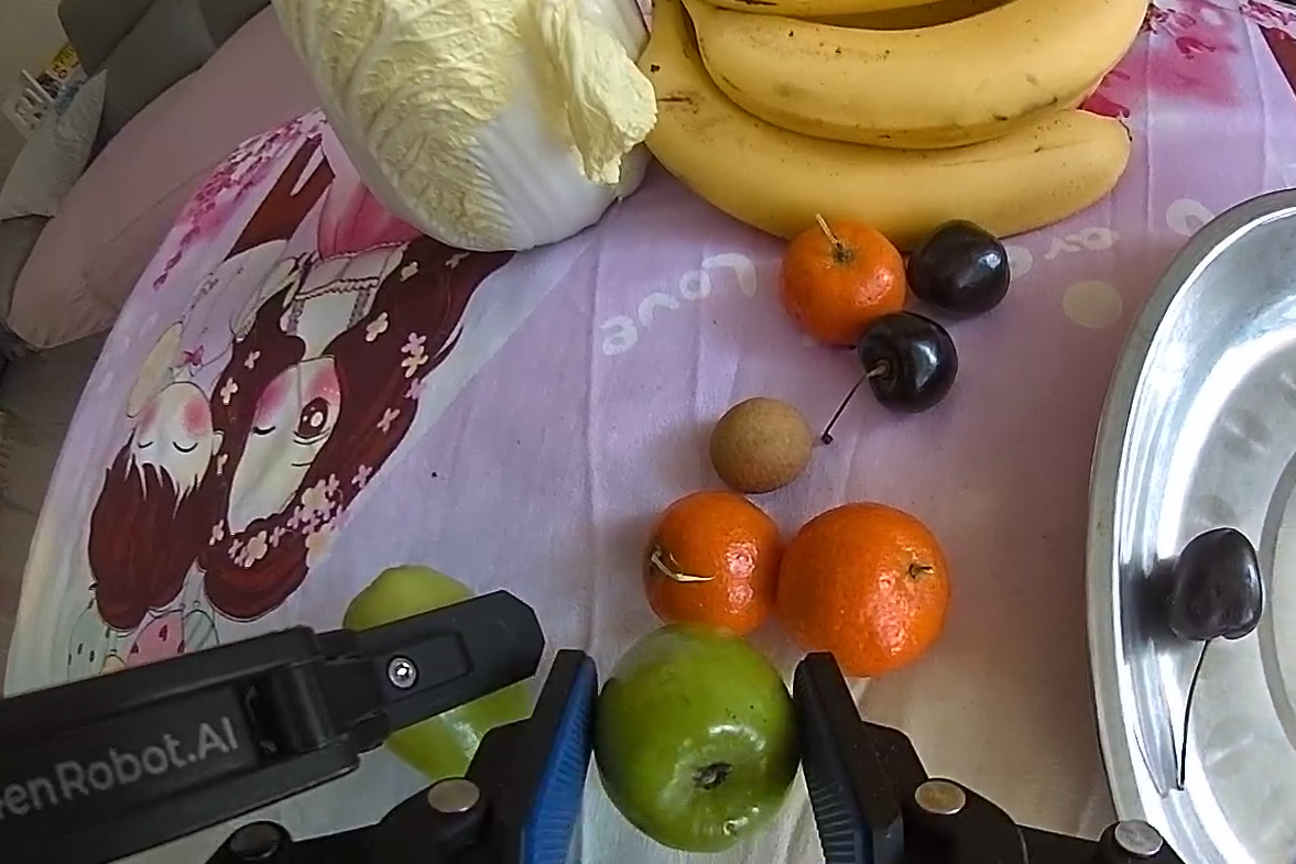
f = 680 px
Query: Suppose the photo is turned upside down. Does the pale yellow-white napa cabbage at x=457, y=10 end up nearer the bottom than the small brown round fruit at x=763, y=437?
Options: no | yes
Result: yes
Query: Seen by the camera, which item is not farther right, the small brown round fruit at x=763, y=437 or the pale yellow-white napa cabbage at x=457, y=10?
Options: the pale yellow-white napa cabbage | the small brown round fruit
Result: the pale yellow-white napa cabbage
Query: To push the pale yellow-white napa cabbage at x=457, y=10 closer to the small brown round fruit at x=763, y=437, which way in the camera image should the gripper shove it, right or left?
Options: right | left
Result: right
